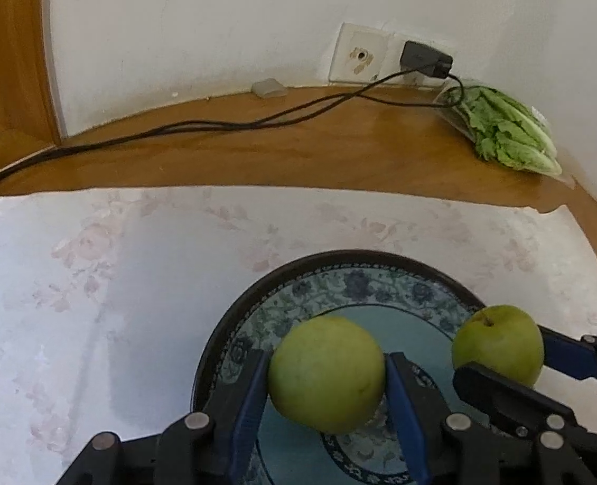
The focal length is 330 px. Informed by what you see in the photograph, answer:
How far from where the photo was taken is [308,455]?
11.6 centimetres

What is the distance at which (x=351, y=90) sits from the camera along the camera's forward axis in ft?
1.34

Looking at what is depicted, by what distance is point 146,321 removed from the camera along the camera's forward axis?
15.0cm

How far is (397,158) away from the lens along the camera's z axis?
1.021 feet

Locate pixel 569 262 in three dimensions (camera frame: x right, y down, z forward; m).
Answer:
(0.277, 0.012, 0.250)

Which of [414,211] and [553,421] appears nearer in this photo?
[553,421]

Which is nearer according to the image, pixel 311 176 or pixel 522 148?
pixel 311 176

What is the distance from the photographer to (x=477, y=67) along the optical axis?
533 millimetres

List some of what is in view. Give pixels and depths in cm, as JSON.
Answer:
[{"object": "green apple", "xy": [326, 374], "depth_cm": 9.9}, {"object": "blue patterned plate", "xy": [337, 279], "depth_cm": 17.3}]

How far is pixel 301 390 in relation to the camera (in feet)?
0.32

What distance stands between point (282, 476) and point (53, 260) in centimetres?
17.8

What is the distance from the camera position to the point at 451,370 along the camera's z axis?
15.3 cm

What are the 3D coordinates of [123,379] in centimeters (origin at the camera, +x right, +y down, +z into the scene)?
(-8.4, 6.1, 12.7)

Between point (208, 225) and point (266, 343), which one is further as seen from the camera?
point (208, 225)

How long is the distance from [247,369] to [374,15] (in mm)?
449

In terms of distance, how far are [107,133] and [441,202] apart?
0.32 meters

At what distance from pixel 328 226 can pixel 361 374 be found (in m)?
0.13

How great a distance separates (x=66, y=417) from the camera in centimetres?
10.7
